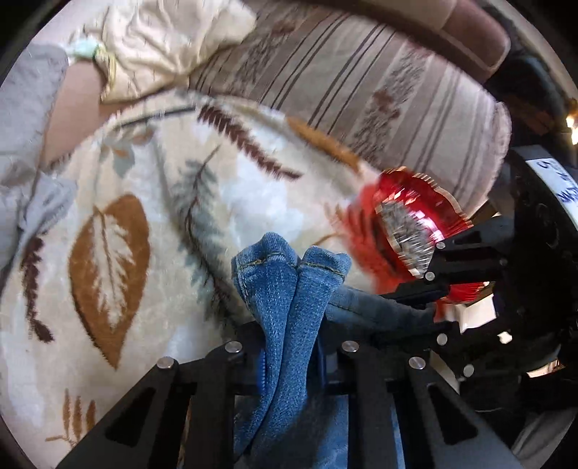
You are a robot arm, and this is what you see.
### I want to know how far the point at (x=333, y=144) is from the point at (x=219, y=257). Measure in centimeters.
~22.7 cm

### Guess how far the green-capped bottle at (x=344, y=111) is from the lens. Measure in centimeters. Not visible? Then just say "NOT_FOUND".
NOT_FOUND

